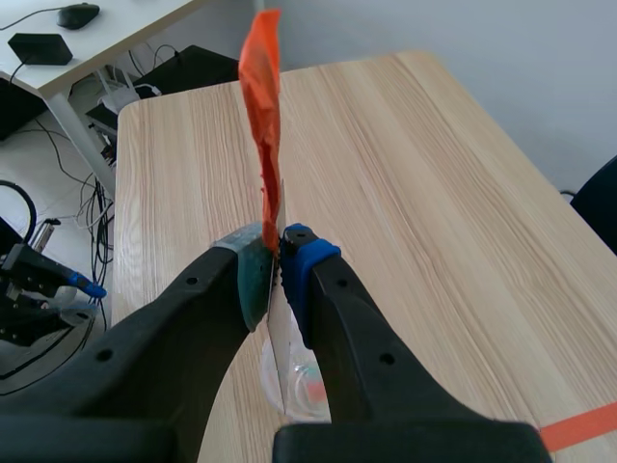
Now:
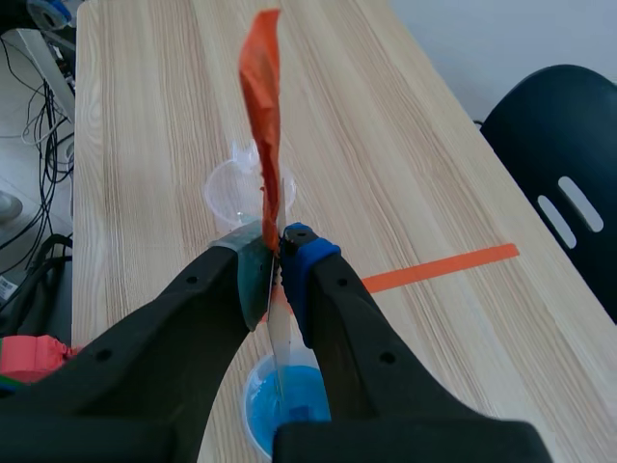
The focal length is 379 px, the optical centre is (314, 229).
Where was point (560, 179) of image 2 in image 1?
out of view
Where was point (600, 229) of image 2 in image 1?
out of view
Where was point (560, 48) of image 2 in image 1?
out of view
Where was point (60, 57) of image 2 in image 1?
[108, 143]
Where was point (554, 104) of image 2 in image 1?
out of view
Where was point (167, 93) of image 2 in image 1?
[209, 203]
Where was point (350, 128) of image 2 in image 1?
[422, 231]
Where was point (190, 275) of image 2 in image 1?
on the gripper
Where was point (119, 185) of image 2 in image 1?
hidden
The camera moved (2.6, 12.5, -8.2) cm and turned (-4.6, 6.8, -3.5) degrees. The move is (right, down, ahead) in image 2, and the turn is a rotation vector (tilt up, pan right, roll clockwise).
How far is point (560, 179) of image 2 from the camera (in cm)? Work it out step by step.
In image 1: out of view, so can't triangulate
Depth by eye ≈ 65.9 cm
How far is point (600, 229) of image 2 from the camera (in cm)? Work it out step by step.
In image 1: out of view, so can't triangulate
Depth by eye ≈ 60.8 cm
